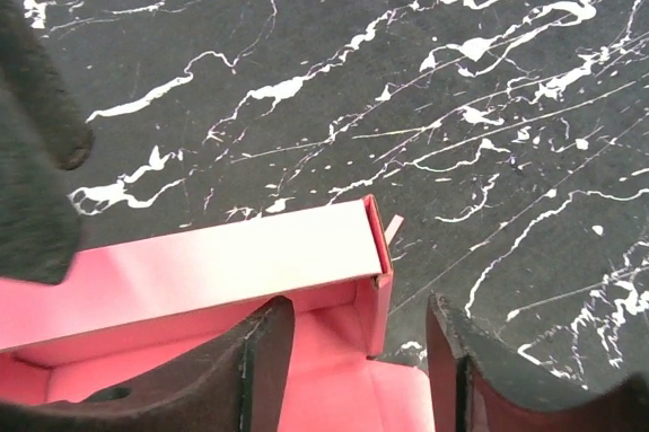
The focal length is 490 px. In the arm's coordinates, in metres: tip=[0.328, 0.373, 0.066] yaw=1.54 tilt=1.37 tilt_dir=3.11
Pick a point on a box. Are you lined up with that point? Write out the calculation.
Box: at (31, 342)
Where the gripper would land if it went straight down: (356, 306)
Error right in the picture ≈ -0.072 m
Error up in the picture ≈ -0.022 m
Picture right, in the arm's axes = (cos(yaw), sin(yaw)) = (cos(1.54), sin(1.54)) = (0.031, 1.000)
Picture up, in the arm's axes = (-sin(yaw), cos(yaw)) = (-1.000, 0.031)
Move = error right · picture right + error up · picture up = -0.072 · (0.031, 1.000) + (-0.022) · (-1.000, 0.031) = (0.020, -0.073) m
New position = tip + move = (0.328, 0.373) + (0.020, -0.073) = (0.348, 0.300) m
Length of the move = √(0.020² + (-0.073)²) = 0.076 m
Lined up (within 0.02 m)? 0.076 ≥ 0.02, so no
